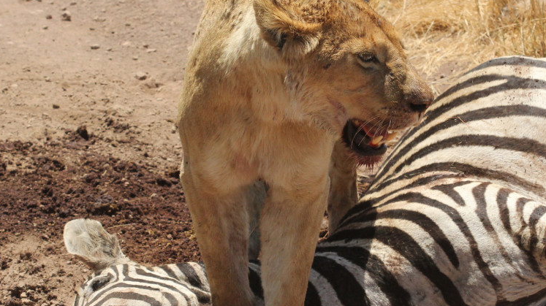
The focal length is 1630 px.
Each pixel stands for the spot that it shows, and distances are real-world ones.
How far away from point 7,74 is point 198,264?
6485 millimetres

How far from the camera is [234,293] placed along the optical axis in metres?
6.68

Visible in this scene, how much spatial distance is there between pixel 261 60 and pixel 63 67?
8.48m

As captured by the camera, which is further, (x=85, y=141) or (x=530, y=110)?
(x=85, y=141)

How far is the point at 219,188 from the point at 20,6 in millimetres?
11123

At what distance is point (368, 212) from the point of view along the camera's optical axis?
26.2 ft

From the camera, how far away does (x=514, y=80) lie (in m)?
8.75

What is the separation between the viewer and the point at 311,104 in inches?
238

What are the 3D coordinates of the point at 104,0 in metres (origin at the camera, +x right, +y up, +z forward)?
(-1.84, 1.67, 17.81)

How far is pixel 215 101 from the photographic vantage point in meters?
6.20

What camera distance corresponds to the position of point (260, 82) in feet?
20.1

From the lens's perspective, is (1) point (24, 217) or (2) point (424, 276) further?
(1) point (24, 217)

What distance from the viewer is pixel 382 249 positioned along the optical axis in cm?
735

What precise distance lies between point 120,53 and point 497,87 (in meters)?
7.09

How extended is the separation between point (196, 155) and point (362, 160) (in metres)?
0.65

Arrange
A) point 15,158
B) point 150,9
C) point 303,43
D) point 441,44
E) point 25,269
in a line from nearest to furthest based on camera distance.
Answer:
point 303,43 < point 25,269 < point 15,158 < point 441,44 < point 150,9

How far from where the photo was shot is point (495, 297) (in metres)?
7.08

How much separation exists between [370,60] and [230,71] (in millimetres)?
563

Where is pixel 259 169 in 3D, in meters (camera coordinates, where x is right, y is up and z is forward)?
(-0.05, -0.06, 6.37)

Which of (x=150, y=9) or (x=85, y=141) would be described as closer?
(x=85, y=141)

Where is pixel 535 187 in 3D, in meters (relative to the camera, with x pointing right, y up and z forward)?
(1.27, -0.17, 7.86)

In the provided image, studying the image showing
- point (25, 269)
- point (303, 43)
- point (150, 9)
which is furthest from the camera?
point (150, 9)

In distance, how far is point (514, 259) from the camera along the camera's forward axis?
7.11 meters
